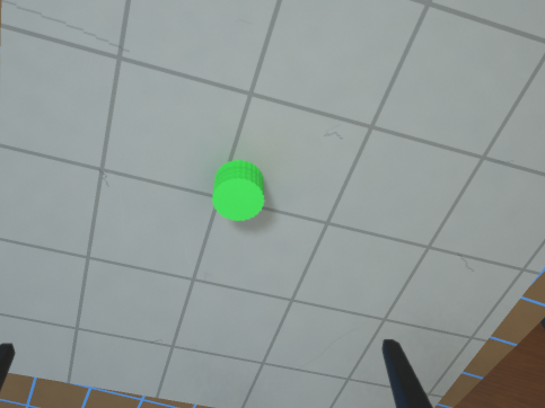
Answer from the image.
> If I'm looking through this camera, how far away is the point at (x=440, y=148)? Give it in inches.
About 8.5 in from the camera.
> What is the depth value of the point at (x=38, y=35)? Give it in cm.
Maybe 18.5 cm.
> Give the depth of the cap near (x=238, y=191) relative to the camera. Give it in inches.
Approximately 8.2 in.
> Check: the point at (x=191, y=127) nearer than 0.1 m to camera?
No
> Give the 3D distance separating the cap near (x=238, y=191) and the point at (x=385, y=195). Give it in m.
About 0.065 m.
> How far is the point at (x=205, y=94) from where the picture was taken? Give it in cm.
20.0 cm or so.
